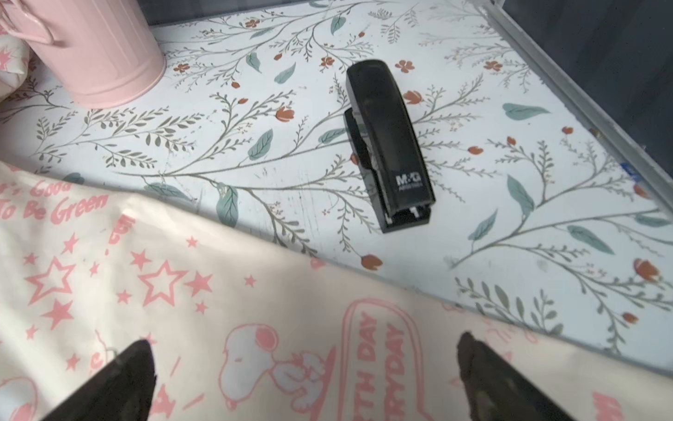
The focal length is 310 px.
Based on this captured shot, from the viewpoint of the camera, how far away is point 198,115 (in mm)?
257

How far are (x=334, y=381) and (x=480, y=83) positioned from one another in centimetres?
25.2

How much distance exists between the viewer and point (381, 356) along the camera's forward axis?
0.156m

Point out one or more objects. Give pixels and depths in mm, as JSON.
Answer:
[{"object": "black stapler", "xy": [389, 144], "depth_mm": 185}]

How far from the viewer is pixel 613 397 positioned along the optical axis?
158 mm

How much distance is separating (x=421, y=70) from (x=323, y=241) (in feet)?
0.613

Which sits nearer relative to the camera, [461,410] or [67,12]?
[461,410]

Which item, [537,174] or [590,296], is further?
[537,174]

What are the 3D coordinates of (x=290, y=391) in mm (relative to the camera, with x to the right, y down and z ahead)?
(-22, 76, 147)

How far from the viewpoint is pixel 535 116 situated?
0.824 feet

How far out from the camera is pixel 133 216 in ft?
0.626

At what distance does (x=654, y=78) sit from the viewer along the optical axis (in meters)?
0.269

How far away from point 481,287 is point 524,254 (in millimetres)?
34

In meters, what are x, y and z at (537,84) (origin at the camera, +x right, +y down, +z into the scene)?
(0.172, -0.102, 0.273)

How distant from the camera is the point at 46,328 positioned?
15.7 centimetres

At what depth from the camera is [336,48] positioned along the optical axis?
0.308 m

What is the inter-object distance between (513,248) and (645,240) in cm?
7.6

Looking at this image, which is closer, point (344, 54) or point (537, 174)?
point (537, 174)
